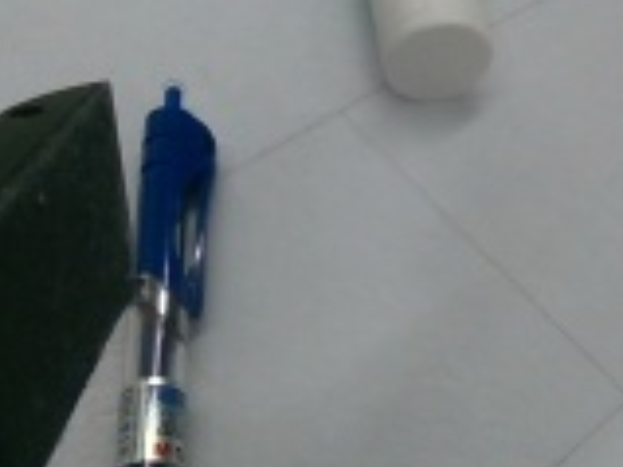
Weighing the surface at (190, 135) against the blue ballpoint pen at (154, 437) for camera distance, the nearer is the blue ballpoint pen at (154, 437).
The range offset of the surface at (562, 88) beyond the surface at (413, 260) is 0.028 metres.
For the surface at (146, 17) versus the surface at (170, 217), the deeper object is the surface at (146, 17).
